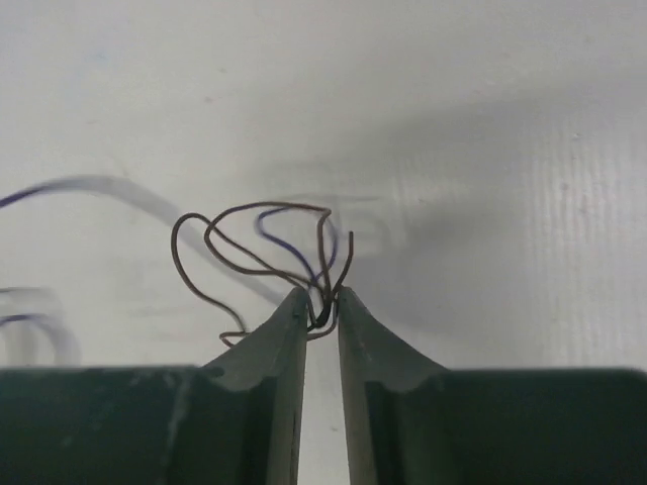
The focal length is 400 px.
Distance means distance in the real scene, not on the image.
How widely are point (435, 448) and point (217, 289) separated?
20.1cm

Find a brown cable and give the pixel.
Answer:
[265,246]

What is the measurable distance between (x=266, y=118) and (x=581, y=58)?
0.138 m

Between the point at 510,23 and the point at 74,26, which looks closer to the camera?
the point at 510,23

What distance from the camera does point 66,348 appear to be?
0.898 ft

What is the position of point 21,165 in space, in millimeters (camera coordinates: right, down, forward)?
(-206, -55, 267)

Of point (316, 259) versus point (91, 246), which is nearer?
point (316, 259)

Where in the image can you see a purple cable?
(291, 249)

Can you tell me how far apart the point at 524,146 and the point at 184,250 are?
0.181m

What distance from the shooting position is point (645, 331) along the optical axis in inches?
6.08

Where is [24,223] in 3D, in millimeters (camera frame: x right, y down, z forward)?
(-209, -15, 273)

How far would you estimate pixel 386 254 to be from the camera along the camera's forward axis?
185 millimetres

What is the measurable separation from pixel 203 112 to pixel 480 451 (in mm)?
217

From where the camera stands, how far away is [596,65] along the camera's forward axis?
0.495 feet

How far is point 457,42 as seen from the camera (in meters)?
0.166

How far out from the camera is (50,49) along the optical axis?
0.809 ft

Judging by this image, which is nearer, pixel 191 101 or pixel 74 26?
pixel 191 101

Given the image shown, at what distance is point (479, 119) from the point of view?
16.5 cm

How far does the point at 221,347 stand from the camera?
0.739 ft
